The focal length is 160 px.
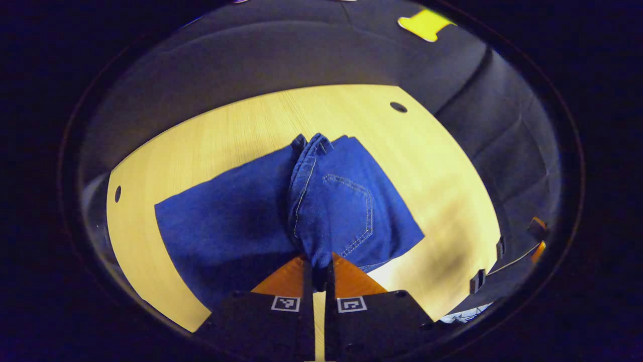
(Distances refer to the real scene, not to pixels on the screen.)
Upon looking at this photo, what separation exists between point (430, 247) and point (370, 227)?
0.14 metres

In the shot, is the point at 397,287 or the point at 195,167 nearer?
the point at 397,287

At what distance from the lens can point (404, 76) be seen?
34.0 cm

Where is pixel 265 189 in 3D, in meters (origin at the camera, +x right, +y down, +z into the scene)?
(-0.070, 0.008, 0.195)

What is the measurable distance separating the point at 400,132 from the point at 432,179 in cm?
13.7

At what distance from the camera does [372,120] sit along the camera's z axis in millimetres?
317

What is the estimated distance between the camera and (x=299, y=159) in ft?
0.67

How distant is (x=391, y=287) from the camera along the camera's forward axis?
174 millimetres

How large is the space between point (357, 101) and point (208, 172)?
0.37m

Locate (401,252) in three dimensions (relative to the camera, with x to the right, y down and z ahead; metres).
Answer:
(0.103, 0.100, 0.171)

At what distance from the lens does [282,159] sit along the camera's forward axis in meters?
0.22

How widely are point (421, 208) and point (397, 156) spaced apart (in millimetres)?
121

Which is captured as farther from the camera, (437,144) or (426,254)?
(437,144)

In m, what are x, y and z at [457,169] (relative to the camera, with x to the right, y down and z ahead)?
(0.350, -0.043, 0.300)

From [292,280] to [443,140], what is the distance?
19.10 inches

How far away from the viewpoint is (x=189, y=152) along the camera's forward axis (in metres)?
0.24

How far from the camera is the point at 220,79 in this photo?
189mm

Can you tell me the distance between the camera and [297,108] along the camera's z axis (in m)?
0.31

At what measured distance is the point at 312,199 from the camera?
0.17 meters

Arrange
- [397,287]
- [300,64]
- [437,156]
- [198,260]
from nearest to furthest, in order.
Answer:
[198,260]
[397,287]
[300,64]
[437,156]

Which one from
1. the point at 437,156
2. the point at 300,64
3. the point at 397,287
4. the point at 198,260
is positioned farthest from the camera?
the point at 437,156

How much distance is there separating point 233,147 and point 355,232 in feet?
0.84
